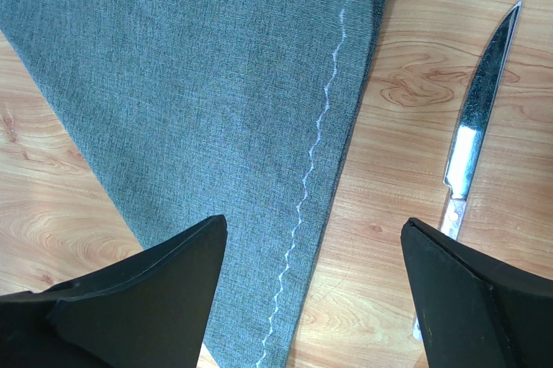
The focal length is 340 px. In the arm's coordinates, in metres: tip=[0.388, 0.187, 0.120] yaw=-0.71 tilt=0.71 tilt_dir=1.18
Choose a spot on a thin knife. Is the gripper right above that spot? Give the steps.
Thin knife: at (469, 132)
Where the gripper would land: (350, 179)
Error right in the image ~ 0.077 m
Error up in the image ~ 0.035 m
Image right, in the arm's axes = (cos(yaw), sin(yaw)) = (cos(-0.71), sin(-0.71)) = (0.758, -0.652)
Image up, in the arm's axes = (-sin(yaw), cos(yaw)) = (0.652, 0.758)
Move = error right * image right + error up * image up = 0.077 * (0.758, -0.652) + 0.035 * (0.652, 0.758) = (0.081, -0.024) m
New position = tip + move = (0.388, 0.187) + (0.081, -0.024) = (0.469, 0.163) m
Length of the move = sqrt(0.081**2 + (-0.024)**2) = 0.084 m
Lined up (within 0.02 m)? 0.084 >= 0.02, so no
